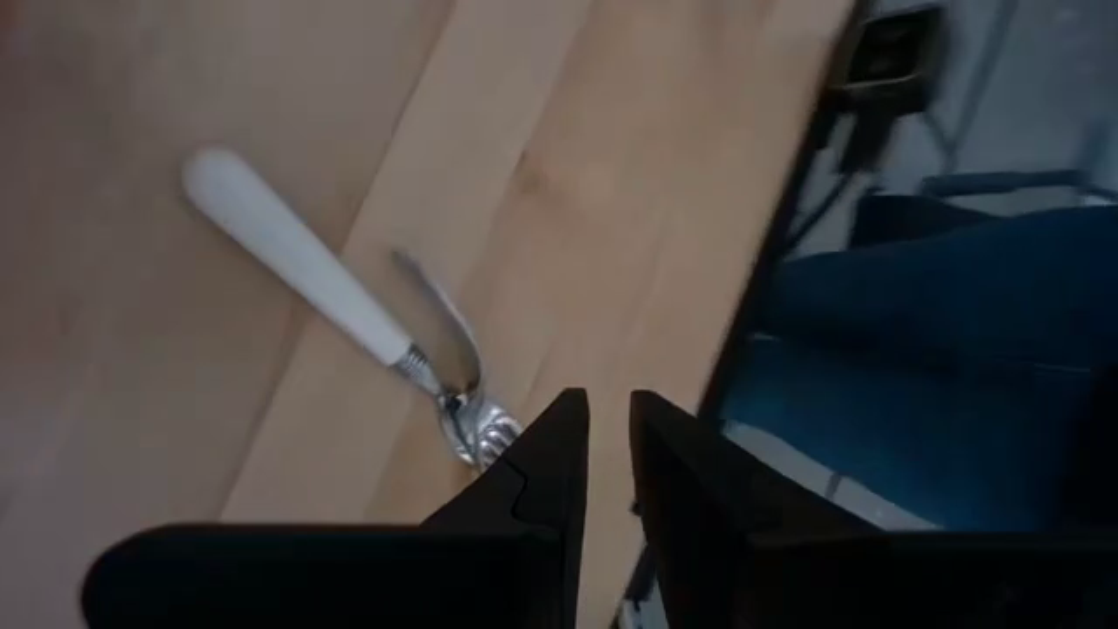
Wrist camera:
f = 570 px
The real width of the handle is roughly 1.6 cm.
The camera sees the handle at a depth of 16.5 cm.
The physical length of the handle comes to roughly 8.7 cm.
